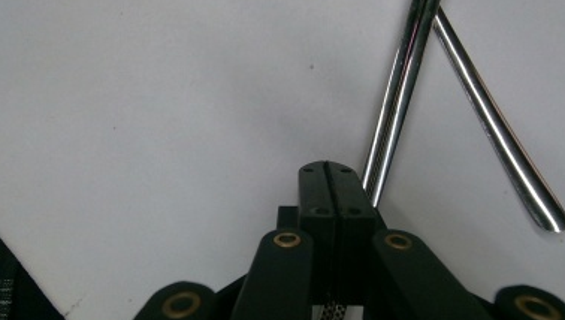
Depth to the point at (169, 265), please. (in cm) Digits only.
10.6
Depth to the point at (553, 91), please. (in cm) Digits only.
11.6
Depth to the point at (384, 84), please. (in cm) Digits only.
12.0
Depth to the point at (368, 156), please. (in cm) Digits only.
11.3
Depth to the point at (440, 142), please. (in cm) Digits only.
11.3
